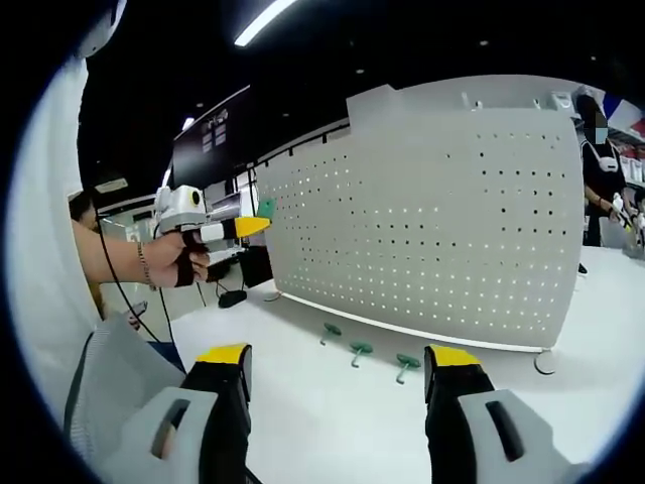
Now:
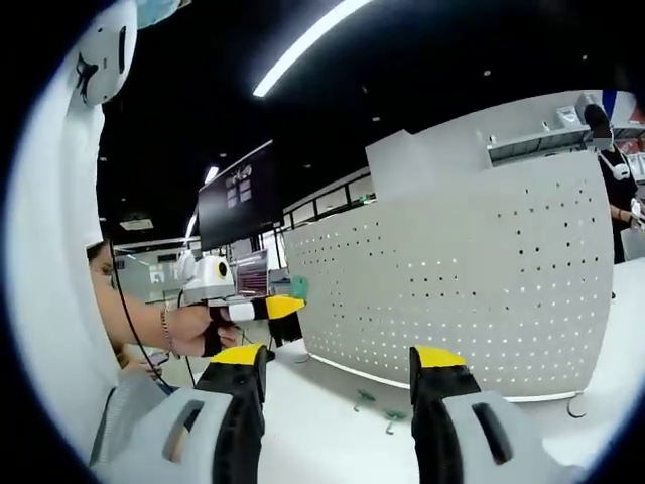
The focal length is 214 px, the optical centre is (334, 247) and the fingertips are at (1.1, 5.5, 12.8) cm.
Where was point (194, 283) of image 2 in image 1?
[168, 212]
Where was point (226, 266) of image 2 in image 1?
[199, 196]
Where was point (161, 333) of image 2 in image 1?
[138, 266]
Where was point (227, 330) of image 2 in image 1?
[198, 255]
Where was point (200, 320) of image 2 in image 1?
[174, 247]
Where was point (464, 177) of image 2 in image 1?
[440, 119]
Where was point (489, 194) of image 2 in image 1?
[464, 136]
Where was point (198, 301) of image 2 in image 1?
[172, 229]
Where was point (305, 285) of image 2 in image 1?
[272, 206]
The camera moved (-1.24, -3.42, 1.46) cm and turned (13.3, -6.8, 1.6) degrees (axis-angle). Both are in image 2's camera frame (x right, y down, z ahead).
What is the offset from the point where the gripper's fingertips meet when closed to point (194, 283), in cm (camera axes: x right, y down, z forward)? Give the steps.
Same point in image 1: (168, 212)
Lens distortion: too large to triangulate
Depth ≈ 24.8 cm
Right of the camera ≈ -19.6 cm
Down from the camera ≈ 5.0 cm
Offset = (right, down, depth) - fingertips = (-19.6, 5.0, 24.8) - (1.1, 5.5, 12.8) = (-20.7, -0.5, 12.0) cm
Would closing now pinch that exact spot? no
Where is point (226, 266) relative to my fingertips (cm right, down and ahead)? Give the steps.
Same point in image 1: (199, 196)
Lens distortion: too large to triangulate
Depth ≈ 29.7 cm
Right of the camera ≈ -16.6 cm
Down from the camera ≈ 2.9 cm
Offset = (right, down, depth) - fingertips = (-16.6, 2.9, 29.7) - (1.1, 5.5, 12.8) = (-17.7, -2.6, 16.9) cm
Would closing now pinch that exact spot? no
